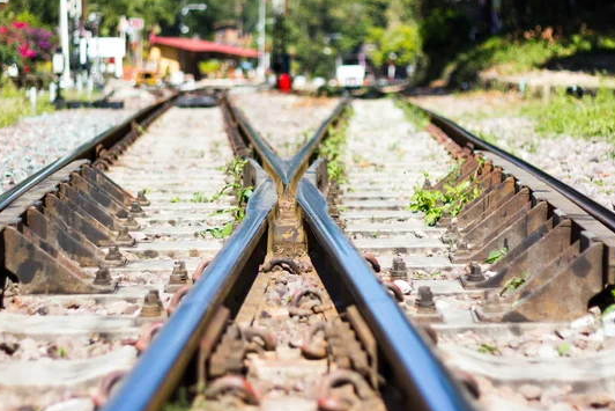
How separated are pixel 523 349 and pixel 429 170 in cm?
510

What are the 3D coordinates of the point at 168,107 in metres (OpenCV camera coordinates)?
(-2.92, -2.06, 19.55)

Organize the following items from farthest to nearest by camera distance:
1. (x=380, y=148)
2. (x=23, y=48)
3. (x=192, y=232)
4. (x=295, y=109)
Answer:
(x=23, y=48) > (x=295, y=109) > (x=380, y=148) > (x=192, y=232)

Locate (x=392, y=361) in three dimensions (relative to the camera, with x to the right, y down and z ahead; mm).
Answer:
(242, 444, 2663)

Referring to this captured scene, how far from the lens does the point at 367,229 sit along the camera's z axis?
567cm

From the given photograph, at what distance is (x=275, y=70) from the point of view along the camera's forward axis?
125 feet

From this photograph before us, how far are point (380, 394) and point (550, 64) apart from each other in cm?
2523

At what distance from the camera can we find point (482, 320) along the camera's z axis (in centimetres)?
377

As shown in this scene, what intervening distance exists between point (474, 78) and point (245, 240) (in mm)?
25413

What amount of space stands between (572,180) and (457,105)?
12.5 metres

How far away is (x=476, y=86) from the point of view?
26.9 m

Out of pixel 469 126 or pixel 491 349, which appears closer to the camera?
pixel 491 349

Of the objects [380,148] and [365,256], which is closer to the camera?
[365,256]

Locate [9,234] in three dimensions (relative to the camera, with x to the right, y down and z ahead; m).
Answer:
(-1.35, 0.13, 4.22)

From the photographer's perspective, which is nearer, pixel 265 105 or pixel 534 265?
pixel 534 265

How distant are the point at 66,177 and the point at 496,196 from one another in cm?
278

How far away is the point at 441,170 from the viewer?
8582 millimetres

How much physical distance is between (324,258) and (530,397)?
5.49ft

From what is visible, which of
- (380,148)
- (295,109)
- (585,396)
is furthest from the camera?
(295,109)

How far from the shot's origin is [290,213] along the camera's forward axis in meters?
5.53

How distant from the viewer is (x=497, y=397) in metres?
2.91

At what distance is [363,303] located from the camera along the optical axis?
3163 mm

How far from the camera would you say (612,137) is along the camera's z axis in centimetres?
1022
